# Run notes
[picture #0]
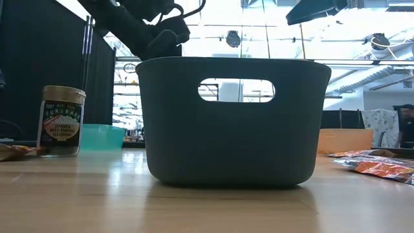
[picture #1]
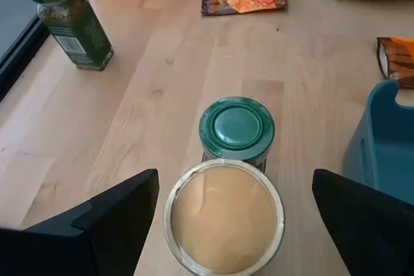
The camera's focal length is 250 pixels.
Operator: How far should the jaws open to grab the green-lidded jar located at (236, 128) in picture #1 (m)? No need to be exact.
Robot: 0.04 metres
